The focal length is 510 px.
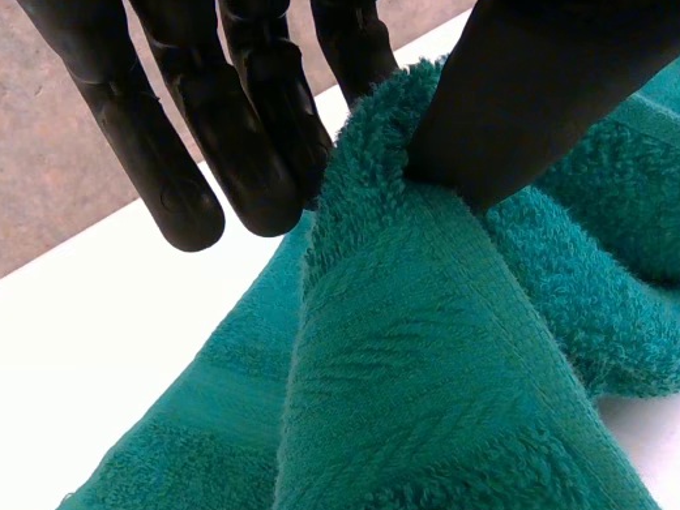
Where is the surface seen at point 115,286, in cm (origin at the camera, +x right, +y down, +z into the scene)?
(-19.4, 2.7, 43.7)

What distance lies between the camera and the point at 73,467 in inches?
10.75

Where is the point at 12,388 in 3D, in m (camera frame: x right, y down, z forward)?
(-0.236, 0.096, 0.362)

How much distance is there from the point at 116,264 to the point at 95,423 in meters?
0.210

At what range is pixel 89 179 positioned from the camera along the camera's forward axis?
0.573 m

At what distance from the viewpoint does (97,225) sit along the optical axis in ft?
1.922

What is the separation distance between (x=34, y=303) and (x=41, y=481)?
0.245 metres

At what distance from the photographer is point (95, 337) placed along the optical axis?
0.379 m

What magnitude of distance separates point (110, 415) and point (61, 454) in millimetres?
31

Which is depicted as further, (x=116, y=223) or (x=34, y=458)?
(x=116, y=223)

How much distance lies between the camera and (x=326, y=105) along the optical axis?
64.2cm

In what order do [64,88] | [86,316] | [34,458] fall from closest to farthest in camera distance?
[34,458]
[86,316]
[64,88]

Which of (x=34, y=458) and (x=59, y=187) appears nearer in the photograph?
(x=34, y=458)

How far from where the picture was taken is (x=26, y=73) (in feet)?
1.669

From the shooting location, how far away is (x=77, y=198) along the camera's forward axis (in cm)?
57.3

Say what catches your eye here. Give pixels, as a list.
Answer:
- towel (457,419)

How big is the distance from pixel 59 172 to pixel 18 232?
0.262 feet

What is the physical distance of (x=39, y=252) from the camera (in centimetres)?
57.0
